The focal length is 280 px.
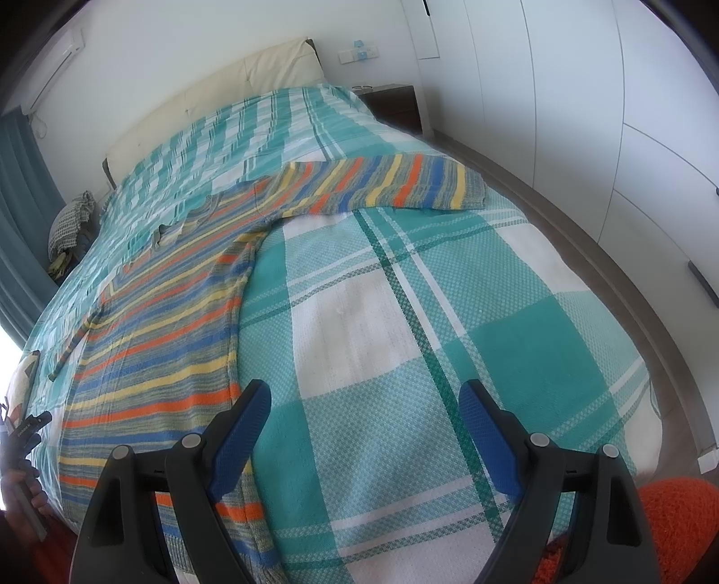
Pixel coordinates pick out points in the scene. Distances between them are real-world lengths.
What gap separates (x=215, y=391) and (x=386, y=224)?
0.642 ft

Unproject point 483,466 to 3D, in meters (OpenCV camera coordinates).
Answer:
(0.058, 0.077, 0.110)

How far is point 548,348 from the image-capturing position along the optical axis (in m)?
0.135

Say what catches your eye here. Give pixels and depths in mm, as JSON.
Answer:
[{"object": "sweater", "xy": [157, 359], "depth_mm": 215}]

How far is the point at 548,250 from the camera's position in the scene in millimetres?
185

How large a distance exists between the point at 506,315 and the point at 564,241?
0.950 m

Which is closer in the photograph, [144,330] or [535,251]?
[535,251]

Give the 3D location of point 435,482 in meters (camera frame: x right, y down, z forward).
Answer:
(0.035, 0.084, 0.112)

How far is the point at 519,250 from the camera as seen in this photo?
0.185 metres

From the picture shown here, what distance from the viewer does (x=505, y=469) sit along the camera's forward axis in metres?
0.064

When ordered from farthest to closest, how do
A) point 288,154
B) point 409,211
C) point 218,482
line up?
point 288,154 → point 409,211 → point 218,482

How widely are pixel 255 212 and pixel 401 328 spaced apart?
274mm

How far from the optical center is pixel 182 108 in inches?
42.94

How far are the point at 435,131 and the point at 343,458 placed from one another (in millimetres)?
2073

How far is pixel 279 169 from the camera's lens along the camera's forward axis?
42.0cm

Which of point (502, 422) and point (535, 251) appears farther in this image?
point (535, 251)

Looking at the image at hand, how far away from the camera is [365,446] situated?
13.2 centimetres

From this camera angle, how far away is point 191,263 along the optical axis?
0.311 metres
